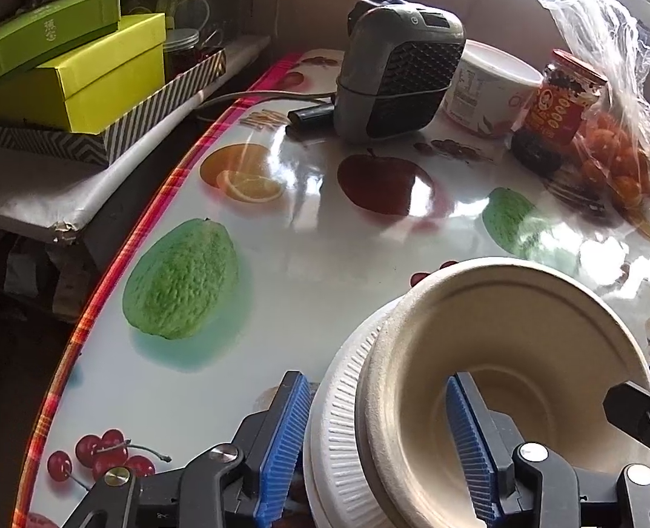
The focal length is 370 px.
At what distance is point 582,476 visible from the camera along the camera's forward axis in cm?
5.6

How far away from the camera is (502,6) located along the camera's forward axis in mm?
434

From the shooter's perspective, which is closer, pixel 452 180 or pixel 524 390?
pixel 524 390

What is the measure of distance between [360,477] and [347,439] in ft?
0.061

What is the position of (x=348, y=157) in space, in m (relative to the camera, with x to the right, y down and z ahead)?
(0.019, -0.093, 0.318)

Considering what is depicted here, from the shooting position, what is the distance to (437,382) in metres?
0.156

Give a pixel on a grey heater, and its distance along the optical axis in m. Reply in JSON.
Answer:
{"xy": [401, 68], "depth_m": 0.261}

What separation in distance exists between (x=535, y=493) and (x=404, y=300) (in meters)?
0.087

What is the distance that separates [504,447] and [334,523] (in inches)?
3.81

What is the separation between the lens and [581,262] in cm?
27.1

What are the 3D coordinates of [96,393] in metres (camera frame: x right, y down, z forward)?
(-0.131, 0.069, 0.171)

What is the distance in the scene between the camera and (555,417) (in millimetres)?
147

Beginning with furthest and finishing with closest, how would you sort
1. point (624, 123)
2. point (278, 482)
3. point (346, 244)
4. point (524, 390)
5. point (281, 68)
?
point (281, 68), point (624, 123), point (346, 244), point (524, 390), point (278, 482)

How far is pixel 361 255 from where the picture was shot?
248 millimetres

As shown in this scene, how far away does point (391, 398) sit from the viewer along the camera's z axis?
0.386ft

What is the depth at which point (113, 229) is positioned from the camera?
1.122ft

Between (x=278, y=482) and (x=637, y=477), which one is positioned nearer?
(x=637, y=477)

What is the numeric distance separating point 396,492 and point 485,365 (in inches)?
3.62
